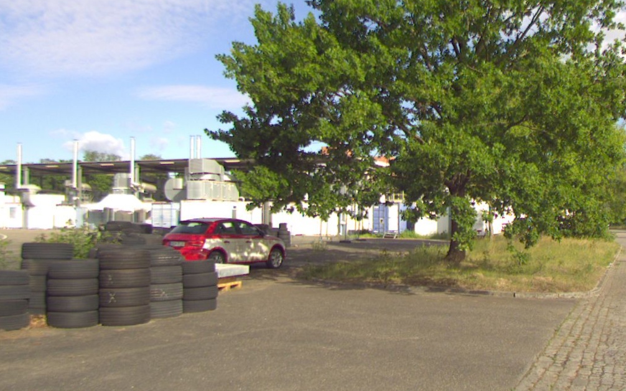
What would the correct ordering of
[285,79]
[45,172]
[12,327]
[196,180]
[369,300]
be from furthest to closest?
[45,172] > [196,180] > [285,79] > [369,300] > [12,327]

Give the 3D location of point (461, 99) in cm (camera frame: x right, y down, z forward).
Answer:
(288, -180, 1174)

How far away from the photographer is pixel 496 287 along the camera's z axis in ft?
41.8

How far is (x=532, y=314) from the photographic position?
9.46 meters

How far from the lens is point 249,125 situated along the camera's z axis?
15078mm

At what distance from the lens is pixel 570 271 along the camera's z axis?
1486 cm

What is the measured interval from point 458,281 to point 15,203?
71.2 m

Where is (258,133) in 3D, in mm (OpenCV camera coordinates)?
(-1194, -1366, 14590)

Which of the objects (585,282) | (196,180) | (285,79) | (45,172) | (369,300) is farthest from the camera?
(45,172)

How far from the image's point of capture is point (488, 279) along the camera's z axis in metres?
13.2

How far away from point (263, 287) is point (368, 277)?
243 centimetres

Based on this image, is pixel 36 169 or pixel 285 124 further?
pixel 36 169

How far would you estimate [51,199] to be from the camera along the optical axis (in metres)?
73.5

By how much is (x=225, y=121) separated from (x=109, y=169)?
205 ft

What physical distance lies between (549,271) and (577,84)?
14.2ft

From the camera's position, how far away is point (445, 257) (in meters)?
16.2

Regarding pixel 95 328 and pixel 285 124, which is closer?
pixel 95 328

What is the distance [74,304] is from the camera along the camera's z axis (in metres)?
8.86

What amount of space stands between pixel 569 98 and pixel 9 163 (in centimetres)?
7414

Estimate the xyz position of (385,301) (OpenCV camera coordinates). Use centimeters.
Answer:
(131, 183, 1096)

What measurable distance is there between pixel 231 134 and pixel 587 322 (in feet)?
28.6

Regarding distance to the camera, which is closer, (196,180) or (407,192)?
(407,192)

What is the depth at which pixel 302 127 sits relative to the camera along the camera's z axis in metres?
14.1
